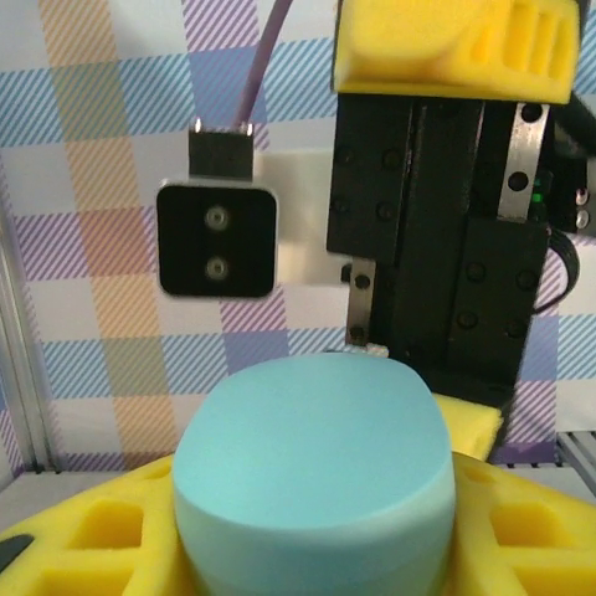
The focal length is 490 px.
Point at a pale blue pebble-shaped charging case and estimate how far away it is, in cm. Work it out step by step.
Location: (313, 472)
Edges: (173, 474), (452, 474)
Span in pixels = 452 − 173 = 279 px
Real span ≈ 3.7 cm
Distance from the camera = focal length × real span / span in pixels = 490 × 3.7 / 279 = 6.5 cm
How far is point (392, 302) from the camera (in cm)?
17.2
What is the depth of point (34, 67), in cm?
59.9
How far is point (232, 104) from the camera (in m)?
0.593
